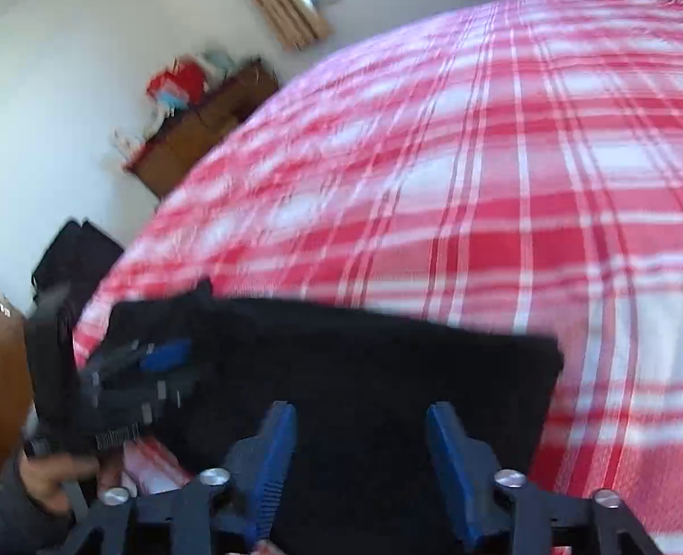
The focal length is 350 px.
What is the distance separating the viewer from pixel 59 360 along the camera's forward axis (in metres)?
0.180

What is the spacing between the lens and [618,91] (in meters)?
0.237

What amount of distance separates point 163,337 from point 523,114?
0.443 metres

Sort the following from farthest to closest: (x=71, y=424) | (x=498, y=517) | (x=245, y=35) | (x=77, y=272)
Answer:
1. (x=245, y=35)
2. (x=77, y=272)
3. (x=71, y=424)
4. (x=498, y=517)

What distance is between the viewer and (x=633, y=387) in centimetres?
9.5

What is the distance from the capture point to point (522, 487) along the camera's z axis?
61 millimetres

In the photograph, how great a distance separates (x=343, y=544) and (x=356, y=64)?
3.516 ft

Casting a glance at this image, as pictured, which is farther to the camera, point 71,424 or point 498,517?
point 71,424

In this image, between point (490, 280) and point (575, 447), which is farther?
point (490, 280)

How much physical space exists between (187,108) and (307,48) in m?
0.950

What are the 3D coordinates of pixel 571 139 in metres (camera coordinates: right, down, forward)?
(0.185, -0.121, 0.228)

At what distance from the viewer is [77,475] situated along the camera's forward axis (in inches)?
7.05

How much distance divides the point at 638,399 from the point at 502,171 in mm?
199

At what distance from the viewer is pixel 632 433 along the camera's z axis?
0.278ft

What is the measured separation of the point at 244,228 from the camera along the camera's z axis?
0.436 meters

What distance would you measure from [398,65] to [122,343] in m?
0.727

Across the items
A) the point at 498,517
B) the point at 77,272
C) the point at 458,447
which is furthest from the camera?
the point at 77,272

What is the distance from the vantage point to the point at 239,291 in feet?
1.121

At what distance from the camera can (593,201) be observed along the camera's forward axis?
17.2cm

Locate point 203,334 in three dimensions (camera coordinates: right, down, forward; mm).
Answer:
(-122, 48, 290)

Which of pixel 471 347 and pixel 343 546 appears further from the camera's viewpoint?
pixel 471 347

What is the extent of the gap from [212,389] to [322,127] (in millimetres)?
473

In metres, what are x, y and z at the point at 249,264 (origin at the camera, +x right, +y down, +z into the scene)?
(-0.098, -0.015, 0.368)
